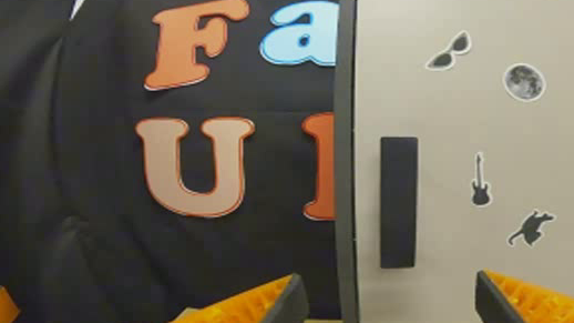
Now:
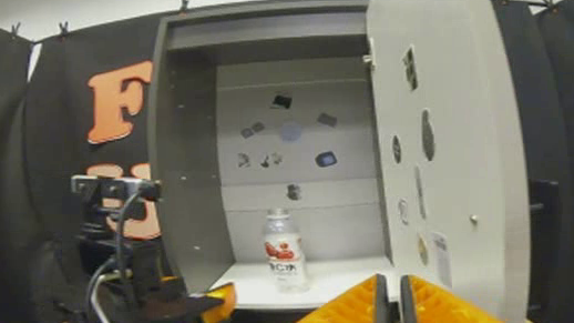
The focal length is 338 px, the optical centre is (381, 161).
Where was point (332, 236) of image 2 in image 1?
hidden
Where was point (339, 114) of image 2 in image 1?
hidden
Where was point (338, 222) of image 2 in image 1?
hidden
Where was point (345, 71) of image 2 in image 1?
hidden
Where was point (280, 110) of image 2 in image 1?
hidden
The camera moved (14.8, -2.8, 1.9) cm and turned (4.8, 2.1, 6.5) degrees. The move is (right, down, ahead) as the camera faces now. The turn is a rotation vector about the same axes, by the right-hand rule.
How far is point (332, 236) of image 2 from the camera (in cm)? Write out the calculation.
In image 1: hidden, so can't triangulate
Estimated depth ≈ 88.5 cm
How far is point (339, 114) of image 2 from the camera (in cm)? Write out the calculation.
In image 1: hidden, so can't triangulate
Estimated depth ≈ 87.6 cm
